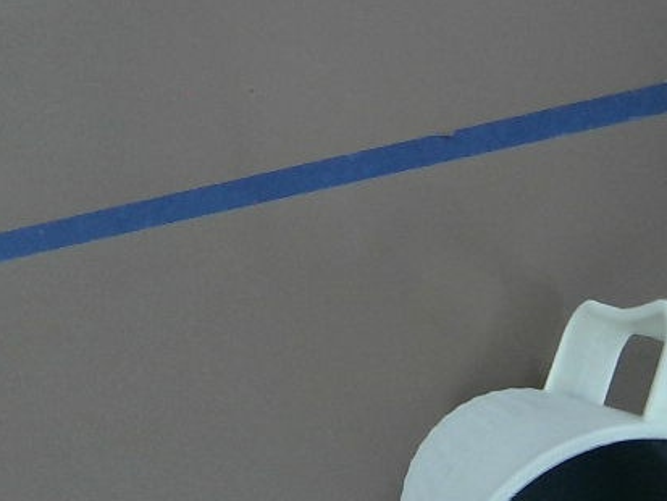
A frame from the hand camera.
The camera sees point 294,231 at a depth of 26.2 centimetres.
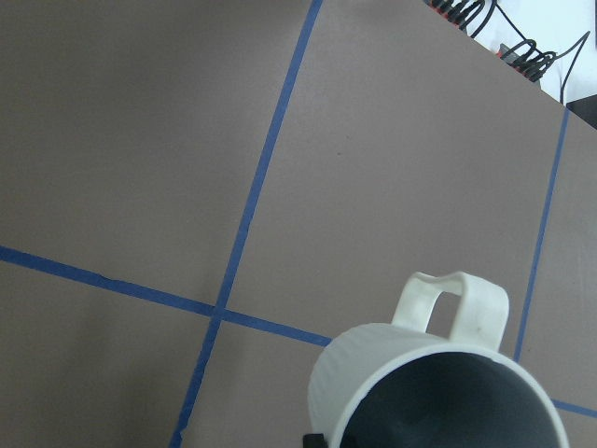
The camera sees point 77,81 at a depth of 34.3 centimetres.
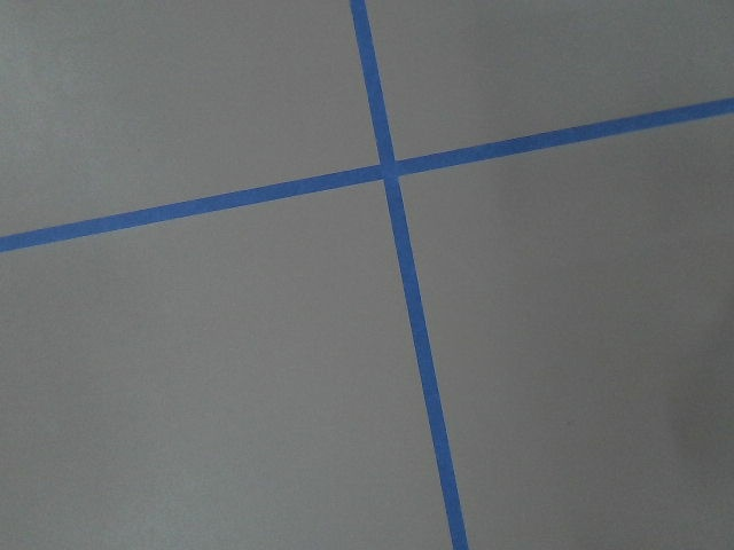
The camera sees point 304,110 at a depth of 34.9 centimetres.
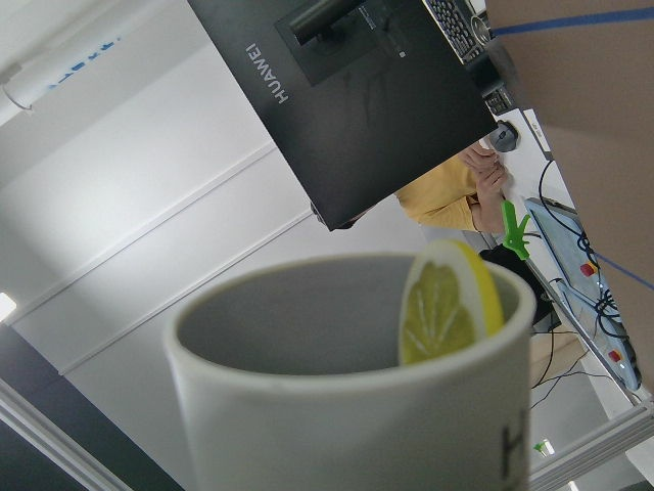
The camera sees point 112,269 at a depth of 270.1 centimetres.
